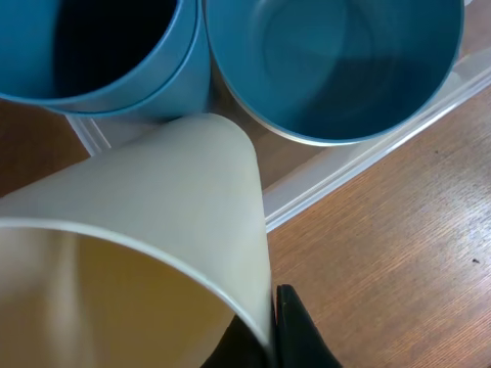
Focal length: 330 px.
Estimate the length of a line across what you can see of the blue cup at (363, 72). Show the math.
True span ≈ 15.0 cm
Opposite edges: (221, 72), (448, 72)
Apparent span = 448 − 221 = 227 px
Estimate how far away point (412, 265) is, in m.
0.322
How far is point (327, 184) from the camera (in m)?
0.312
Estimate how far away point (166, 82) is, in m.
0.140
